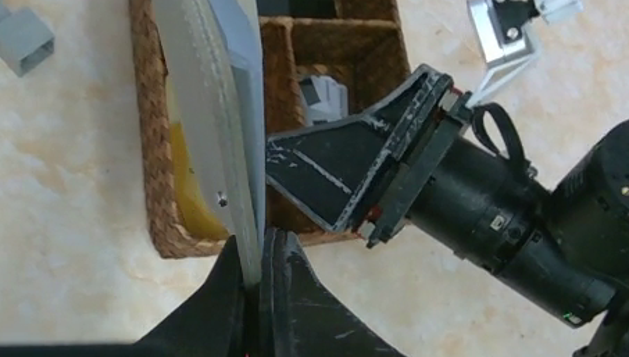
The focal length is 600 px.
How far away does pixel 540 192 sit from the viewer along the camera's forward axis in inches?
12.28

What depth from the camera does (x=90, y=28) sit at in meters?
0.441

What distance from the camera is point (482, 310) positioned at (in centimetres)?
52.7

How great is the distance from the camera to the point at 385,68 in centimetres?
47.9

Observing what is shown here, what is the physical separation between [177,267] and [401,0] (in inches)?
12.73

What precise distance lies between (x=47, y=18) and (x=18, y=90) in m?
0.061

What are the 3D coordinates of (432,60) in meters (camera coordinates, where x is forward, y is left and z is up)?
(0.565, -0.108, 0.110)

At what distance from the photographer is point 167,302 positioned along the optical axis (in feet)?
1.387

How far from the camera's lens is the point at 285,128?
428 mm

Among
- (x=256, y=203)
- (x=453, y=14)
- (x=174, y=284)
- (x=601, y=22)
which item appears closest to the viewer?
(x=256, y=203)

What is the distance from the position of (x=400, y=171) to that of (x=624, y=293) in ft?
0.379

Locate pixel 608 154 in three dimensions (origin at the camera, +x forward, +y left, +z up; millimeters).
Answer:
(247, -116, 9)

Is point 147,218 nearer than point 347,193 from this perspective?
No

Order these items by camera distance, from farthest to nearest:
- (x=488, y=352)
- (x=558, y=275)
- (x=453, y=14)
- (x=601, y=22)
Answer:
(x=601, y=22) > (x=453, y=14) > (x=488, y=352) > (x=558, y=275)

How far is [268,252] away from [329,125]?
0.679 feet

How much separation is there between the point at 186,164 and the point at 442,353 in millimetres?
259

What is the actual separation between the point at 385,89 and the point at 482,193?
189mm

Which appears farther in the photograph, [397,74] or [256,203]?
[397,74]

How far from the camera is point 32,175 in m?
0.403

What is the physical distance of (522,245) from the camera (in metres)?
0.306

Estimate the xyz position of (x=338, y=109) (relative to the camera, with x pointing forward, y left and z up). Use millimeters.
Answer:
(498, -18, 57)

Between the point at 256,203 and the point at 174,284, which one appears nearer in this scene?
the point at 256,203

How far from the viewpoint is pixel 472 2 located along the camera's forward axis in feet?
1.049
